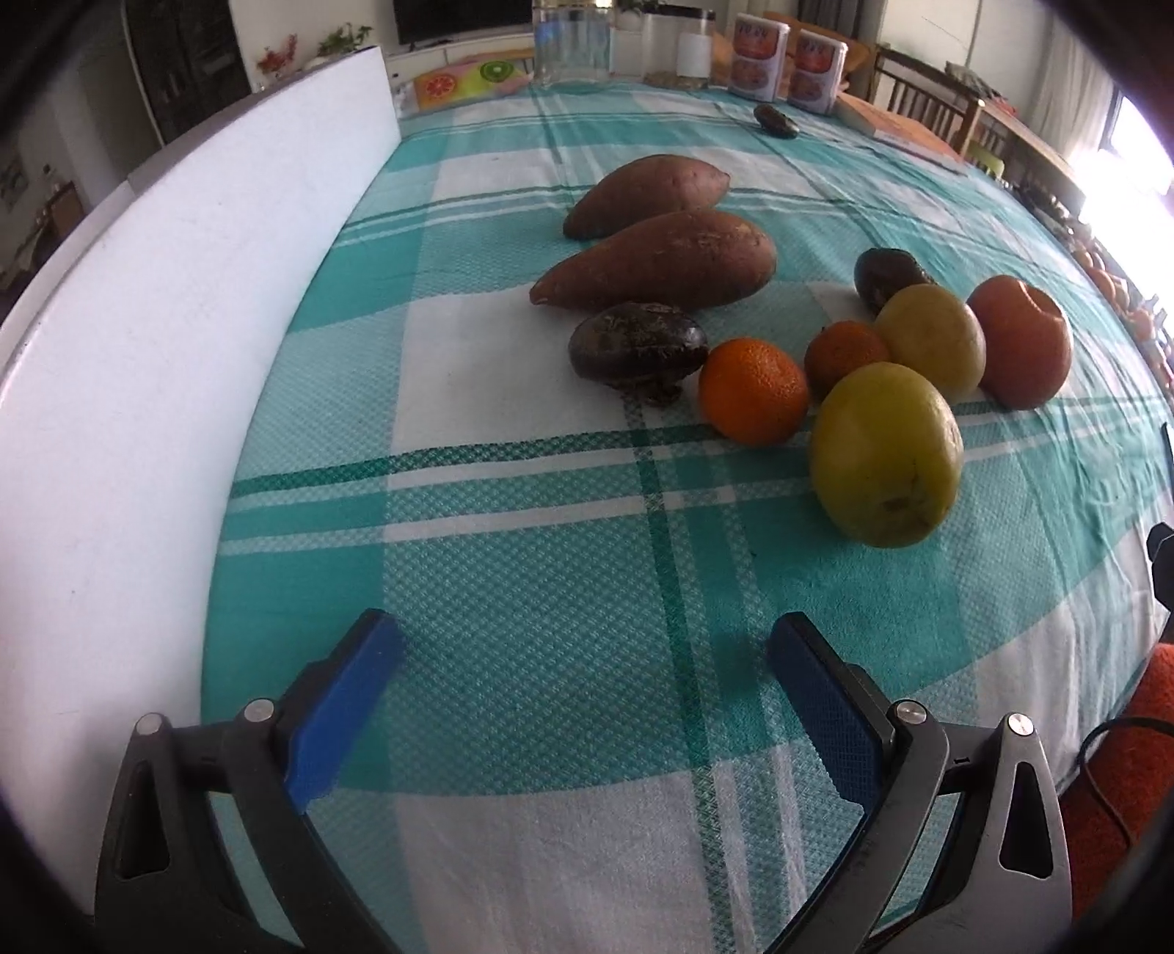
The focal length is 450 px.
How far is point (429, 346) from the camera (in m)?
0.16
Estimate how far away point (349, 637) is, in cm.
9.2
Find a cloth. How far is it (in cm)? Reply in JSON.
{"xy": [514, 573], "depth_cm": 11.9}
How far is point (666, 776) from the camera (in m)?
0.09
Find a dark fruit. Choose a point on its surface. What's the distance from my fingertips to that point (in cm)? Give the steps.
Where the fingertips would meet: at (580, 604), depth ≈ 13.1 cm
Dark fruit: at (639, 353), depth ≈ 12.2 cm
Ahead = object depth - fingertip depth = 12.2 - 13.1 = -0.9 cm
Right of the fingertips ≈ 1.6 cm
Down from the fingertips ≈ -7.2 cm
Straight-line distance = √(ahead² + right² + down²) = √((-0.9)² + 1.6² + (-7.2)²) = 7.4 cm
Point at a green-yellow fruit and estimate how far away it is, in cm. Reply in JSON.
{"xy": [885, 456], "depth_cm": 9.2}
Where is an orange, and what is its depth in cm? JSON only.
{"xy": [753, 401], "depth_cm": 11.8}
